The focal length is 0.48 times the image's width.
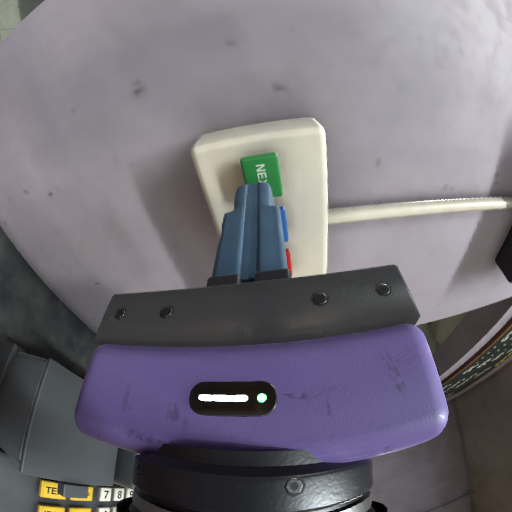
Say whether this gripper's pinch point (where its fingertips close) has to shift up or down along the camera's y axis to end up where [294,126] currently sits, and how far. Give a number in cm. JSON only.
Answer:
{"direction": "up", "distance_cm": 5.9}

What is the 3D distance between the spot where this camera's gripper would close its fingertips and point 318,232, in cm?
8.4

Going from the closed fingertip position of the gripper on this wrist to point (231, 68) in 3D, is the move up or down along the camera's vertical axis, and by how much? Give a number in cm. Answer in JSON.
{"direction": "up", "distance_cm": 11.2}

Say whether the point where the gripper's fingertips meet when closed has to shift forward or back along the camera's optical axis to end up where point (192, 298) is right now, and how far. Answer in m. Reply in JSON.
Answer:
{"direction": "back", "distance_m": 0.081}

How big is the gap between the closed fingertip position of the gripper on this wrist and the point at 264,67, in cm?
11.2

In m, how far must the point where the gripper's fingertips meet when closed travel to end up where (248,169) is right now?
0.03

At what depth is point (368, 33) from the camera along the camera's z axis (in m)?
0.12

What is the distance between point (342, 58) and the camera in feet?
0.46

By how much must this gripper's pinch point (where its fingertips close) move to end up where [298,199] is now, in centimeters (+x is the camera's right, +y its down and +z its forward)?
(3.3, -1.2, 4.0)

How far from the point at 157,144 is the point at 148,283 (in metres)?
0.20

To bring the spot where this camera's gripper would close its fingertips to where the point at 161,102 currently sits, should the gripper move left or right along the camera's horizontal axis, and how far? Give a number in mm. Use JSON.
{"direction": "left", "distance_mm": 79}

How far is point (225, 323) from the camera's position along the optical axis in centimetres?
6.1

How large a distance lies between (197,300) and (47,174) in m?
0.28

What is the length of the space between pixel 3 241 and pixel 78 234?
184 millimetres

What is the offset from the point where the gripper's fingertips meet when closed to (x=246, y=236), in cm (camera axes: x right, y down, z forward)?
(-0.4, 2.5, -4.7)

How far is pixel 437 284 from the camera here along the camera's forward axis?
1.079ft

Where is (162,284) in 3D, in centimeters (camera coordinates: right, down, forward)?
(-13.2, 4.0, 32.8)

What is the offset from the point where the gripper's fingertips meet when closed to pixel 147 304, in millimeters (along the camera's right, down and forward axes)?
(-34, 48, -80)

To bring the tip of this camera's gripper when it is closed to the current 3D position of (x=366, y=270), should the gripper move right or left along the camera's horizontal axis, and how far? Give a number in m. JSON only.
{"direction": "right", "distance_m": 0.031}

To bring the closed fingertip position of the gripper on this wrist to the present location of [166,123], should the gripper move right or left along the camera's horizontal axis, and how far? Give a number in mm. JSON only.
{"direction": "left", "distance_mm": 77}
